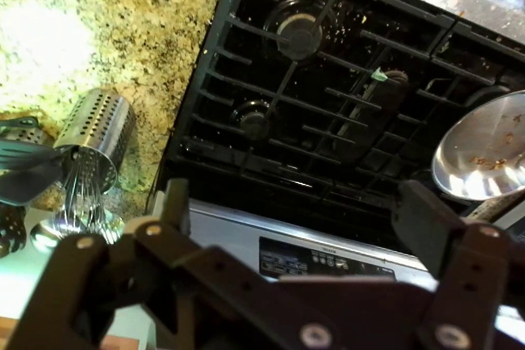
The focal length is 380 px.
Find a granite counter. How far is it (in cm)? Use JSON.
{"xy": [147, 26], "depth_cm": 67.7}
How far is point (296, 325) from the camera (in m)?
0.072
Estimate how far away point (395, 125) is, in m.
0.786
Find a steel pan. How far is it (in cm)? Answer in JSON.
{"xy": [486, 151], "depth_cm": 80.7}
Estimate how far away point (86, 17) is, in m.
0.670
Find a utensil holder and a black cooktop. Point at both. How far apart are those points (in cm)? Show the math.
Utensil holder: at (100, 121), depth ≈ 68.2 cm
Black cooktop: at (319, 94), depth ≈ 74.1 cm
Difference across the image ≈ 40.8 cm
Depth difference = 74.1 - 68.2 = 5.9 cm
Distance = √(difference across the image² + depth difference²) = √(40.8² + 5.9²) = 41.2 cm
